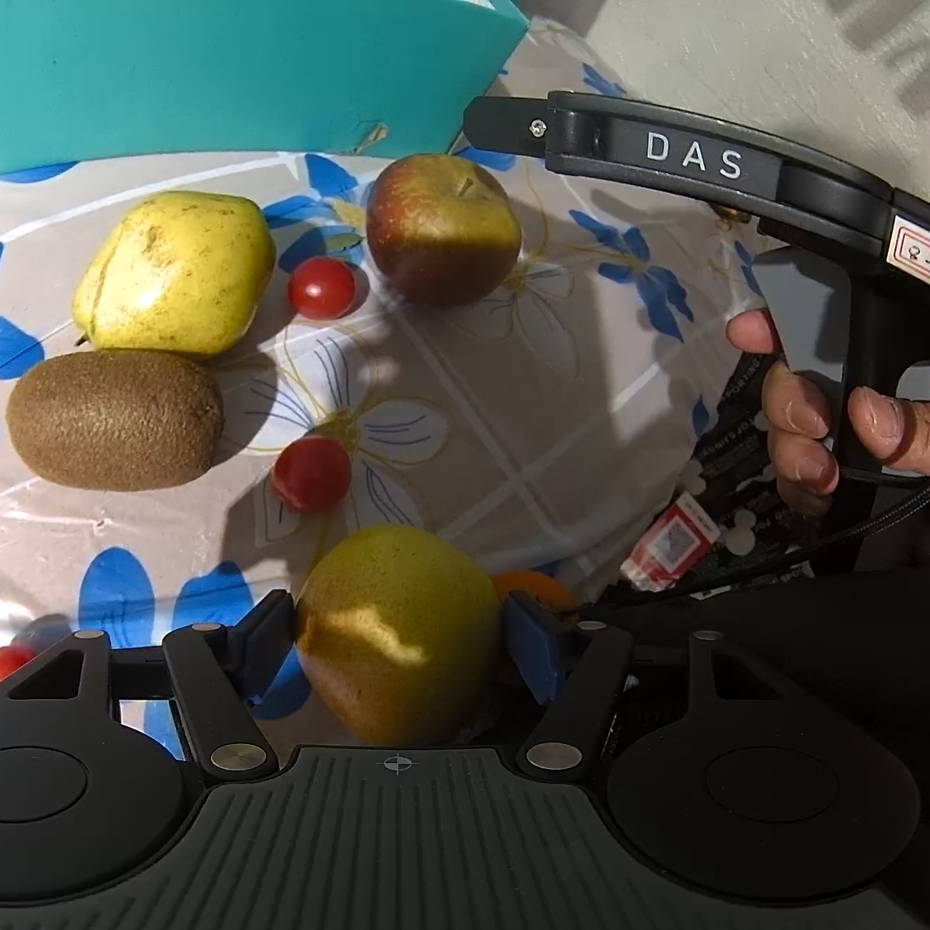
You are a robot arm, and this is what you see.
(1) how far is it the yellow-green pear seen at (398, 632) to the reddish apple seen at (442, 229)
Report lengths in millimetres. Digits only.
Solution: 148
(2) Tell me if the yellow-green pear seen at (398, 632) would slide into a 100 millimetres opening without touching the sides.
Solution: Yes.
(3) Depth to the kiwi seen at (115, 421), please. Report lengths in millimetres. Digits only.
Solution: 134
(4) Depth check: which is nearer the camera, the flowered tablecloth seen at (502, 444) or the yellow-green pear seen at (398, 632)?
Solution: yellow-green pear
